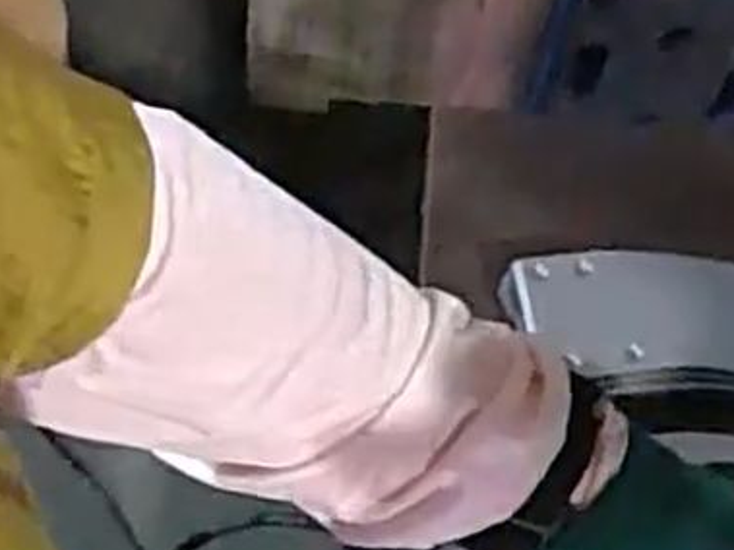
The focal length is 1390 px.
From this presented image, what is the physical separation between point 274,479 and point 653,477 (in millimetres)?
122

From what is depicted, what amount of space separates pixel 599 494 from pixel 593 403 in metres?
0.032

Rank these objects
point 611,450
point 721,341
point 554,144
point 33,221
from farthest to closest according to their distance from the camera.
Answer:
point 554,144 > point 721,341 > point 611,450 > point 33,221

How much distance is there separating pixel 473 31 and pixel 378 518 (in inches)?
34.53

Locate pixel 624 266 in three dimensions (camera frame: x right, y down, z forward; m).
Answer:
(0.121, -0.004, 0.650)

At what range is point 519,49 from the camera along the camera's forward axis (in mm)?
1279

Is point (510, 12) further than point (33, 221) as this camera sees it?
Yes

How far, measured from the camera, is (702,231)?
72.4 cm

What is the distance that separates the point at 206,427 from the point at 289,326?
0.046 meters

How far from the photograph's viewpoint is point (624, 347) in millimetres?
636

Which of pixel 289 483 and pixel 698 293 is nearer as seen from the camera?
pixel 289 483

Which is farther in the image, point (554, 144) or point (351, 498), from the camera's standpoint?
point (554, 144)

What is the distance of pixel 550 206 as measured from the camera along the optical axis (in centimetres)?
74.7

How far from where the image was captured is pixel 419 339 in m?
0.430

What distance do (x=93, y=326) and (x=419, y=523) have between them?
122 mm

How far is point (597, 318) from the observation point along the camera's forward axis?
0.642 meters

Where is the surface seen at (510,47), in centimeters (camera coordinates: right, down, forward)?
(13.2, -20.9, 128.1)

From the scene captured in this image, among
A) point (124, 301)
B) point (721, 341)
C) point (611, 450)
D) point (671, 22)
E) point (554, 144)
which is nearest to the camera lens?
point (124, 301)

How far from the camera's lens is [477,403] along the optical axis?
16.81 inches

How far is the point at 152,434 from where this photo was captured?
42.6 cm

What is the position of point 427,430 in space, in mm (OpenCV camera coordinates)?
(18, 47, 423)

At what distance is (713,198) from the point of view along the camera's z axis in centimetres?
72.7

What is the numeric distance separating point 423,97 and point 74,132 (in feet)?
3.349
